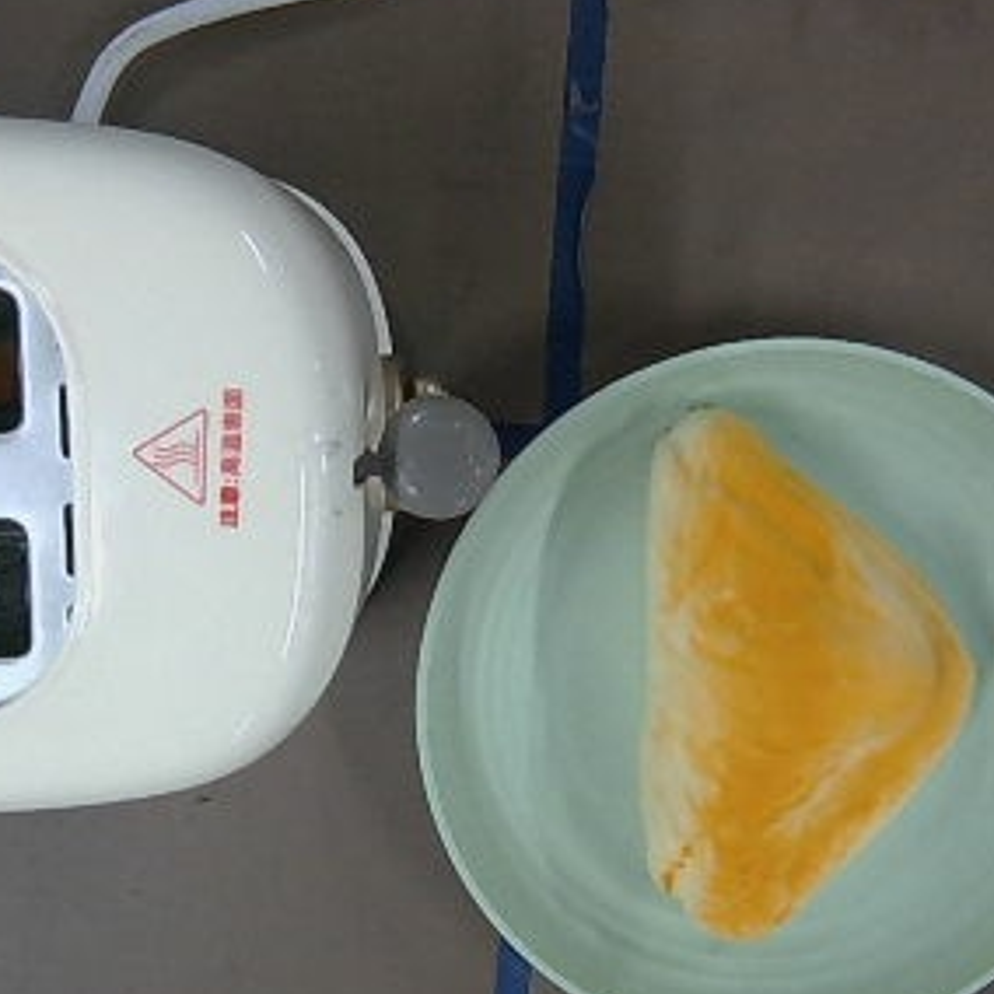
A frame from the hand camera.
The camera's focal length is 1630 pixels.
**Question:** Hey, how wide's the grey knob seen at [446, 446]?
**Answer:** 0.023m.

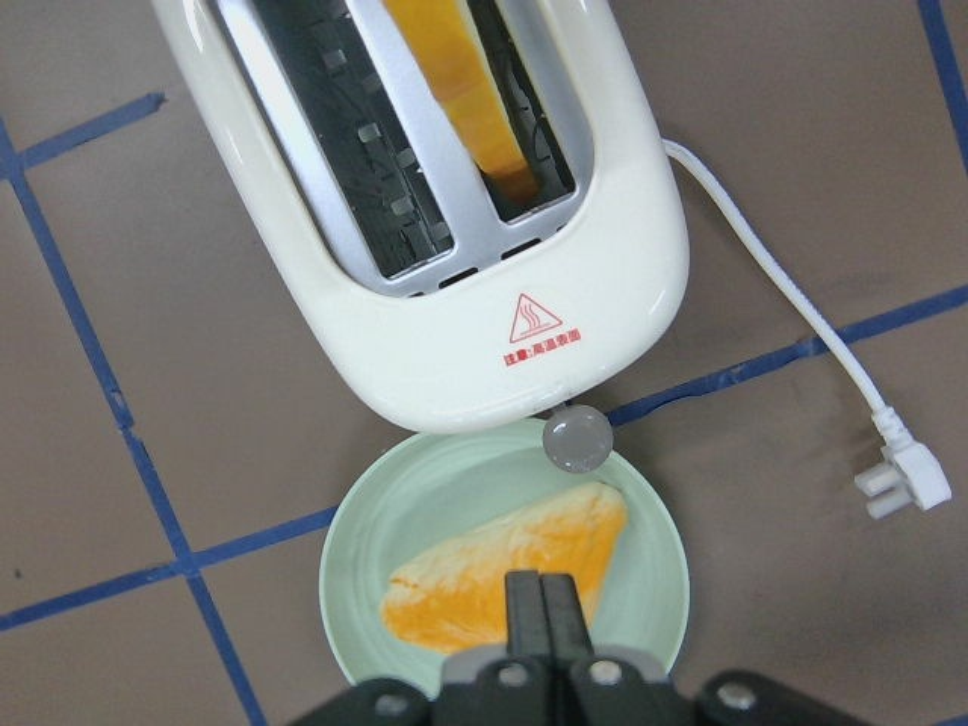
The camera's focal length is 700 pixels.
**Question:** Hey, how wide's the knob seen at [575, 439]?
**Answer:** 0.024m.

